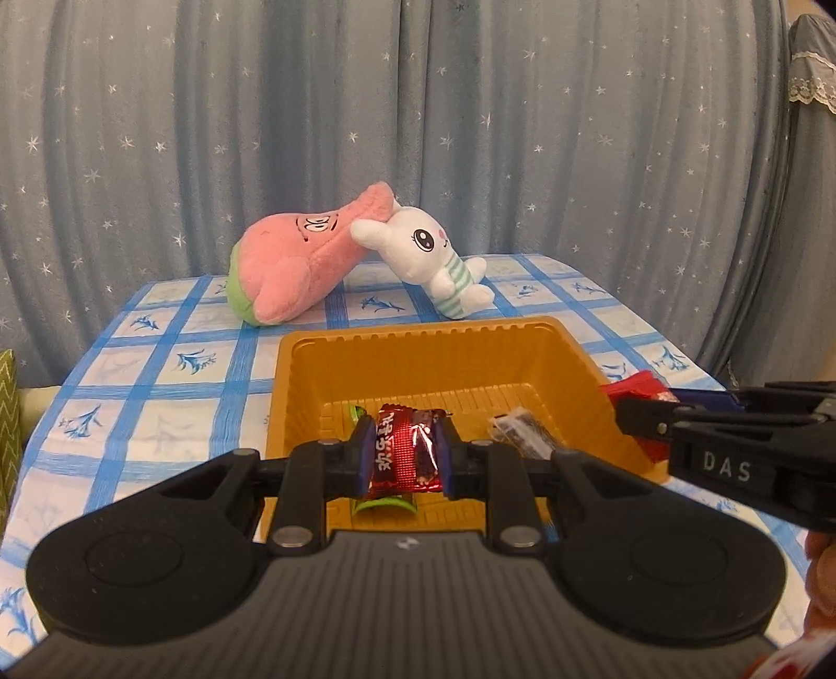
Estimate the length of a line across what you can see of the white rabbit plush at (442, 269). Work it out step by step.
Real span ~ 16.2 cm
Edge pixels: (385, 221), (488, 308)
Span in pixels = sqrt((488 - 385)**2 + (308 - 221)**2) = 135 px
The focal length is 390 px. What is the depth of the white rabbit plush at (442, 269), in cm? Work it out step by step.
Distance from the camera = focal length * real span / span in pixels = 390 * 16.2 / 135 = 46.8 cm
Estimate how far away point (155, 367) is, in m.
0.391
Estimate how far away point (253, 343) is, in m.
0.446
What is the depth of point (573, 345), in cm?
34.3
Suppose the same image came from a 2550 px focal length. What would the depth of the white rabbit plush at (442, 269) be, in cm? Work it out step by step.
Distance from the camera = focal length * real span / span in pixels = 2550 * 16.2 / 135 = 306.0 cm
